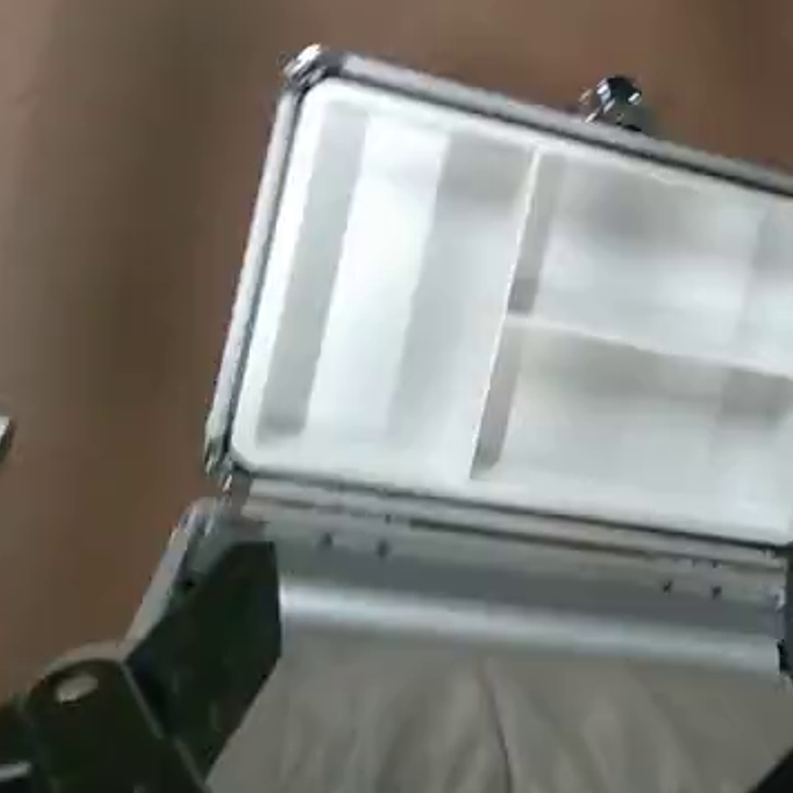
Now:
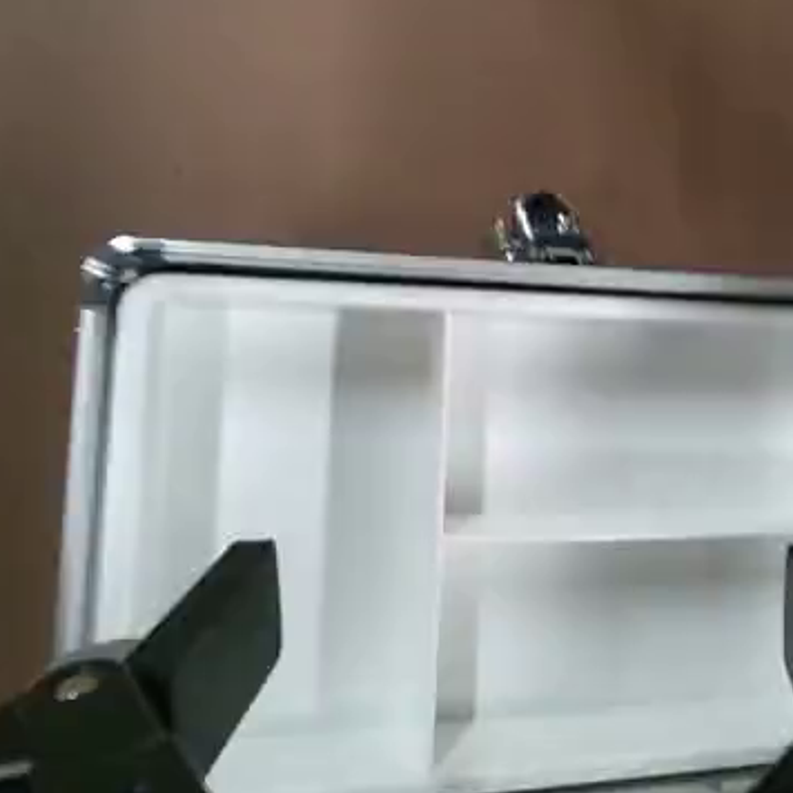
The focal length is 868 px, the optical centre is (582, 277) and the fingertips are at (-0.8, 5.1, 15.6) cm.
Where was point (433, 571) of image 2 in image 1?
[493, 339]
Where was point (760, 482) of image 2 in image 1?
[749, 333]
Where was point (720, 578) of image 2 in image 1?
[704, 399]
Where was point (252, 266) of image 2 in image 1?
[404, 87]
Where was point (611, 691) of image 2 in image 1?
[607, 463]
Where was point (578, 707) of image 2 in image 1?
[579, 468]
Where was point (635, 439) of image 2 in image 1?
[659, 278]
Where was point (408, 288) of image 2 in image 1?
[508, 125]
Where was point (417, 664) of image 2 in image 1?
[470, 405]
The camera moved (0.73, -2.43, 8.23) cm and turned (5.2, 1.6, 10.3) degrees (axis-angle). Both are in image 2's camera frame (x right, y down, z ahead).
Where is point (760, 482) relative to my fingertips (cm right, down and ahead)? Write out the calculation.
Match in image 1: (749, 333)
Lens distortion: small
Without the rotation = (749, 333) rotated by (-5.2, -1.6, -10.3) degrees = (740, 383)
Parallax in y = 383 - 482 = -99 px
Pixels from centre = 383 - 277 = 106 px
Depth = (focal length * move down - pixels from centre * move ahead) / parallax = (868 * (-2.43) - 106 * 8.23) / (-99) = (-2109.24 - 872.38) / (-99) = -2981.62 / (-99) = 30.1 cm
Right of the camera = (x - centre x) * depth / focal length = (760 - 582) * 30.1 / 868 = 6.2 cm
Down from the camera = (y - centre y) * depth / focal length = (482 - 277) * 30.1 / 868 = 7.1 cm
Offset = (right, down, depth) - fingertips = (6.2, 7.1, 30.1) - (-0.8, 5.1, 15.6) = (7.0, 2.0, 14.5) cm
Between the fingers? no
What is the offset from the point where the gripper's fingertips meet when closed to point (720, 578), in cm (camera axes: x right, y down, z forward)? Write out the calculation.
Match in image 1: (704, 399)
Lens distortion: small
Without the rotation = (704, 399) rotated by (-5.2, -1.6, -10.3) degrees = (708, 457)
Parallax in y = 457 - 578 = -121 px
Pixels from centre = 457 - 277 = 180 px
Depth = (focal length * move down - pixels from centre * move ahead) / parallax = (868 * (-2.43) - 180 * 8.23) / (-121) = (-2109.24 - 1481.4) / (-121) = -3590.64 / (-121) = 29.7 cm
Right of the camera = (x - centre x) * depth / focal length = (720 - 582) * 29.7 / 868 = 4.7 cm
Down from the camera = (y - centre y) * depth / focal length = (578 - 277) * 29.7 / 868 = 10.3 cm
Offset = (right, down, depth) - fingertips = (4.7, 10.3, 29.7) - (-0.8, 5.1, 15.6) = (5.5, 5.2, 14.1) cm
Between the fingers? no
